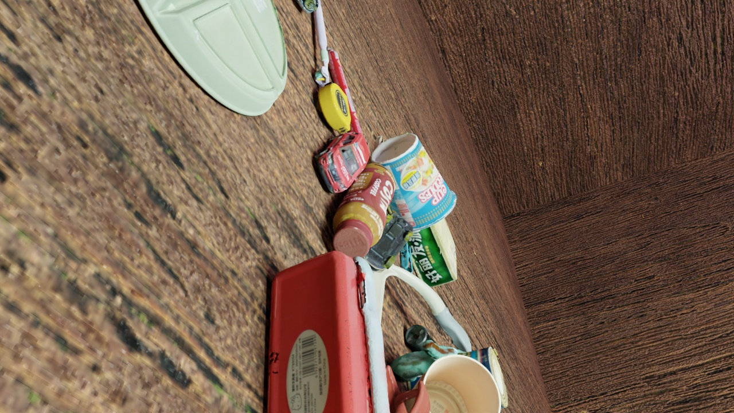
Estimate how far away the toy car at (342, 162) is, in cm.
63.4
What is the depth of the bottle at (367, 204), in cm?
61.8
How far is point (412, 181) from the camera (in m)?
0.681
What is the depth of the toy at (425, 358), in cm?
61.2
